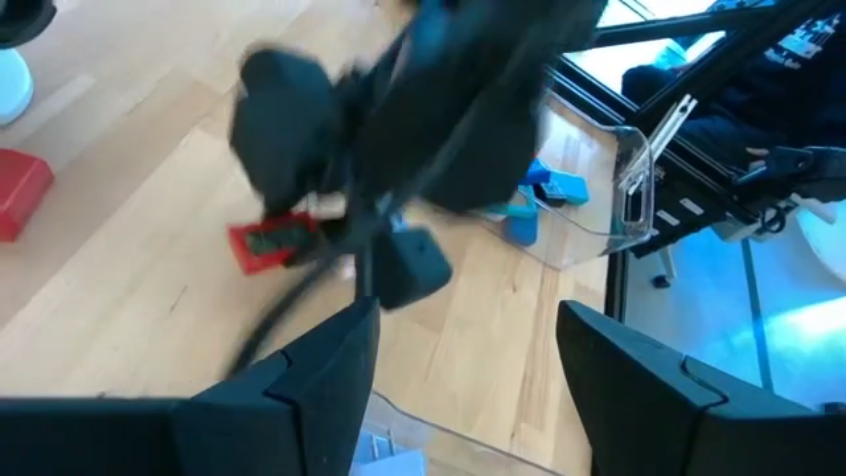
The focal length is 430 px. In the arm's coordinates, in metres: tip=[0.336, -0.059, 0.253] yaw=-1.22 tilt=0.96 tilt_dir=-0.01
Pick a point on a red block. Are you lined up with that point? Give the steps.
Red block: at (24, 171)
Spot straight below the gripper: (282, 426)
Gap right in the image: about -0.199 m
Gap up in the image: about 0.146 m
Image right, in the arm's axes = (cos(yaw), sin(yaw)) = (cos(-1.22), sin(-1.22)) = (0.344, -0.939)
Image up, in the arm's axes = (-sin(yaw), cos(yaw)) = (0.939, 0.344)
Move = gap right * image right + gap up * image up = -0.199 * (0.344, -0.939) + 0.146 * (0.939, 0.344) = (0.069, 0.237) m
Goal = tip + move = (0.336, -0.059) + (0.069, 0.237) = (0.405, 0.178) m
Distance to move = sqrt(0.069^2 + 0.237^2) = 0.247 m
Lined up (within 0.02 m)? 0.247 >= 0.02, so no
